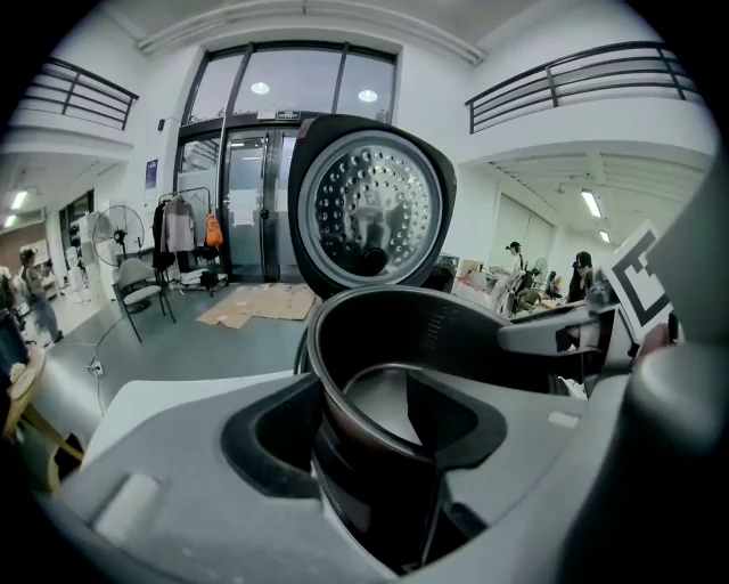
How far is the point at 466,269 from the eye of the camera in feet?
9.908

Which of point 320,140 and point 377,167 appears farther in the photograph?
point 377,167

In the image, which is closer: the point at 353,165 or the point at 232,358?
the point at 353,165

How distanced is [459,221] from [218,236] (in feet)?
12.237

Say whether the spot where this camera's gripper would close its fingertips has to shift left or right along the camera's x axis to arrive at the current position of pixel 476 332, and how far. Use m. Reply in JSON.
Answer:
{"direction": "right", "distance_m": 0.118}

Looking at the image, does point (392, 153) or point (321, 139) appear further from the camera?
point (392, 153)

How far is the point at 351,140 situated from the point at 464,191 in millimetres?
3218

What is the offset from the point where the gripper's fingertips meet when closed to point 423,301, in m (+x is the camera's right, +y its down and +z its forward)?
(0.061, -0.040, 0.082)

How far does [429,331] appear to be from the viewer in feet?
0.650

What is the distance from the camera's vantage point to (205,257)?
6.114 ft

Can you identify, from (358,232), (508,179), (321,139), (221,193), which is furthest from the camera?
(508,179)

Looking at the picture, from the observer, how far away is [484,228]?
278.3cm

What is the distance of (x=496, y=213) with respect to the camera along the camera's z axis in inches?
106.14

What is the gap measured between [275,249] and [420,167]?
2732mm

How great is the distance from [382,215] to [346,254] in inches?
3.07

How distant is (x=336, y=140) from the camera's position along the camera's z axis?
0.160 meters

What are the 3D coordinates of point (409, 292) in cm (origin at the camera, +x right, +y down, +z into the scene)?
(5.1, 0.3, 18.6)

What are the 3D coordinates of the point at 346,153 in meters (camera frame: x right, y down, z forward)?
(-0.020, -0.165, 0.175)

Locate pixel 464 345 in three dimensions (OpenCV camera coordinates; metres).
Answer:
(0.117, 0.064, 0.177)

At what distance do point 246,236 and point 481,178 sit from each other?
406.9 centimetres

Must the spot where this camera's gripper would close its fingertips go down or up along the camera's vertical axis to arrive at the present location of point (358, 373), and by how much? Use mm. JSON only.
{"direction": "down", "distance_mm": 40}

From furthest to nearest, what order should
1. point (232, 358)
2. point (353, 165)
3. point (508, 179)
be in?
1. point (508, 179)
2. point (232, 358)
3. point (353, 165)

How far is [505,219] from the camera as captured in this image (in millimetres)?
2876

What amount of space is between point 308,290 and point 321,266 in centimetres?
239.4

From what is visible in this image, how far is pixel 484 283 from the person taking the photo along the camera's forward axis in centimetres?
266.5

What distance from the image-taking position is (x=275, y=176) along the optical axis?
2.064 m

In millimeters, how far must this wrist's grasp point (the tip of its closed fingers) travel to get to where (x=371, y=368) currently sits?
90
